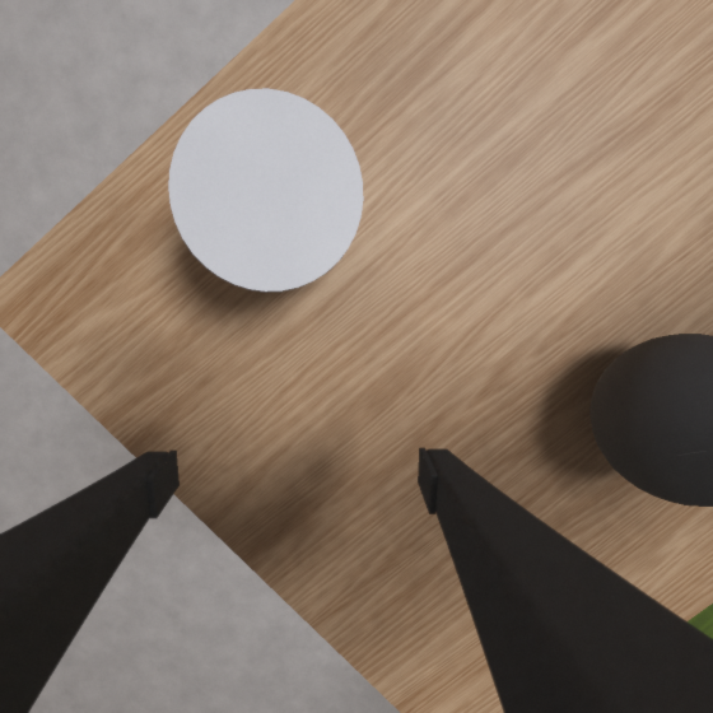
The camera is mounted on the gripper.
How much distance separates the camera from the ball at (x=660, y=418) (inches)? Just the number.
6.0
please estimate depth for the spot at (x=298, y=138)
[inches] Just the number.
4.8
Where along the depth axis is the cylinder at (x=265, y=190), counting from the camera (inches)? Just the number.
4.9
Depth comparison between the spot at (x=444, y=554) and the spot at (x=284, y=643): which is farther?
spot at (x=284, y=643)
